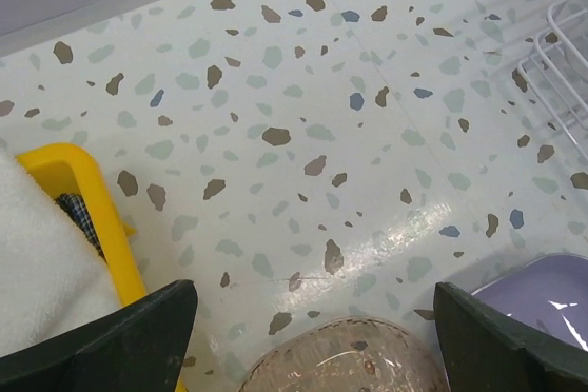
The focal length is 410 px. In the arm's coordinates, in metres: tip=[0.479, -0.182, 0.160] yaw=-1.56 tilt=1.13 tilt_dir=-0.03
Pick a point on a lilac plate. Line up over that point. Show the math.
Lilac plate: pixel (563, 294)
Going straight down, the gripper lands at: (305, 316)
Offset right in the picture ≈ 0.189 m
Offset up in the picture ≈ 0.016 m
Picture right, in the arm's axes = (cos(yaw), sin(yaw)) = (cos(-1.56), sin(-1.56)) = (0.011, -1.000)
Picture up, in the arm's axes = (-sin(yaw), cos(yaw)) = (1.000, 0.011)
Move = offset right × picture right + offset up × picture up = 0.189 × (0.011, -1.000) + 0.016 × (1.000, 0.011) = (0.018, -0.189) m
Goal = tip + move = (0.479, -0.182) + (0.018, -0.189) = (0.497, -0.371) m
Distance to move = √(0.018² + (-0.189)²) = 0.190 m
Already lined up (within 0.02 m)? 0.190 ≥ 0.02, so no
